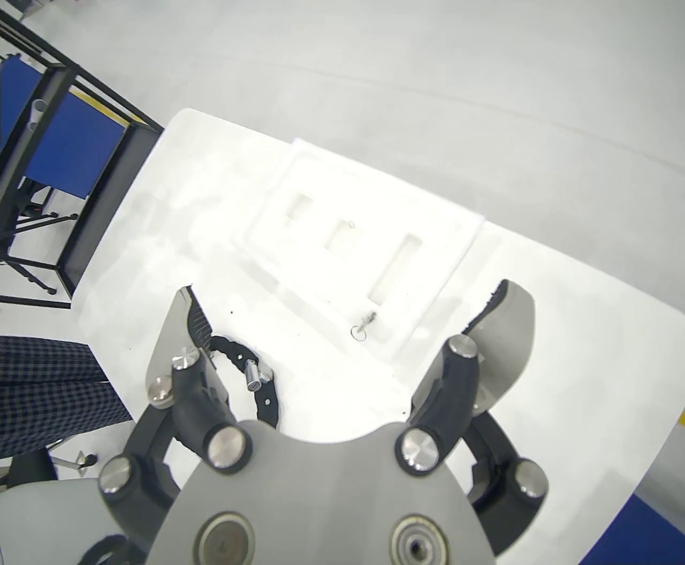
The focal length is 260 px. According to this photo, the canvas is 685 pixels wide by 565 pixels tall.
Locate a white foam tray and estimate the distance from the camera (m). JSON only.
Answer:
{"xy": [343, 224], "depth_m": 0.359}

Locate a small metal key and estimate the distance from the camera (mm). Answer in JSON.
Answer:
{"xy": [359, 329], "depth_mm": 314}

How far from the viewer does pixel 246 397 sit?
0.388 m

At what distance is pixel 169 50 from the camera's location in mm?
1944

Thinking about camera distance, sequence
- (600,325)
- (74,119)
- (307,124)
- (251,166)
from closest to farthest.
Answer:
(600,325), (251,166), (307,124), (74,119)

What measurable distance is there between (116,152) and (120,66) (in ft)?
6.597

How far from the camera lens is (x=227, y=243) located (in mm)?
467

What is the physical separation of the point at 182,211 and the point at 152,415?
1.802ft

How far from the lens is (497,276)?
0.986 ft

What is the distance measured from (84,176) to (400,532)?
259.3 cm

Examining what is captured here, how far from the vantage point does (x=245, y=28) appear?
1620mm

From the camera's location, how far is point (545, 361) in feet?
0.876

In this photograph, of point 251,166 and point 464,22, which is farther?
point 464,22

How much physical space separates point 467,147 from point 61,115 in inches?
92.60

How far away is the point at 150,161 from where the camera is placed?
627 millimetres

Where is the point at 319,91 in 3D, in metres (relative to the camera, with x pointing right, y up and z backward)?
(-0.064, 0.913, -1.274)

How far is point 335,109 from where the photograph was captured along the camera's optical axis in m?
1.216

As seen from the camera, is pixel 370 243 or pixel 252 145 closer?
pixel 370 243

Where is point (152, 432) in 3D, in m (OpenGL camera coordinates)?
(-0.056, -0.051, -0.077)
